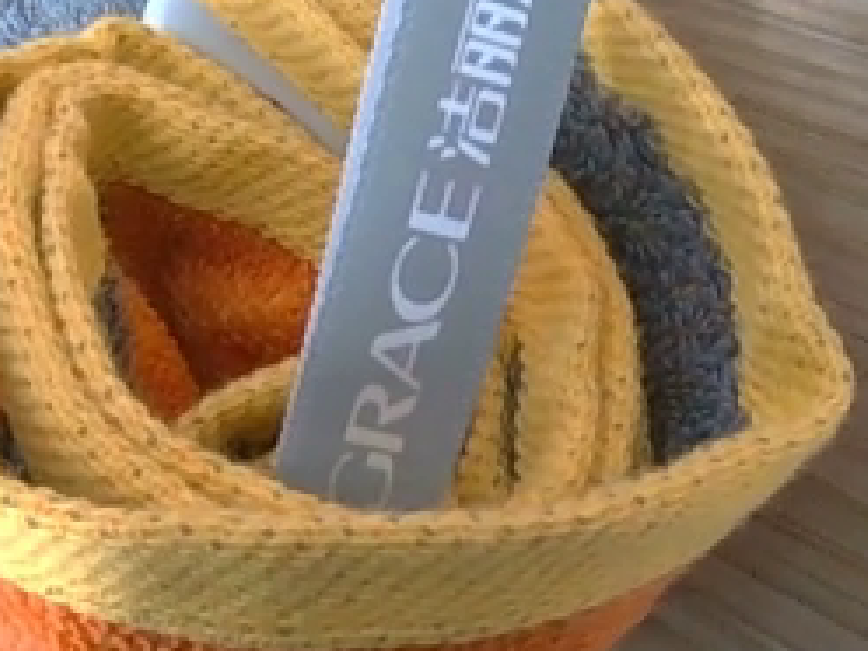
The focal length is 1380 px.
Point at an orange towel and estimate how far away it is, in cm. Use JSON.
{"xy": [334, 460], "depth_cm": 9.0}
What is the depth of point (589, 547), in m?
0.080
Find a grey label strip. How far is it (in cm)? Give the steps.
Location: (456, 110)
Edge pixels: (363, 100), (553, 146)
Apparent size = √((553 - 363)² + (146 - 100)²) = 195 px
Real size ≈ 1.2 cm
Distance = focal length × real size / apparent size = 1380 × 1.2 / 195 = 8.5 cm
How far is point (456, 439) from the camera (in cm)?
8.9
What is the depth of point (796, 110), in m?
0.096
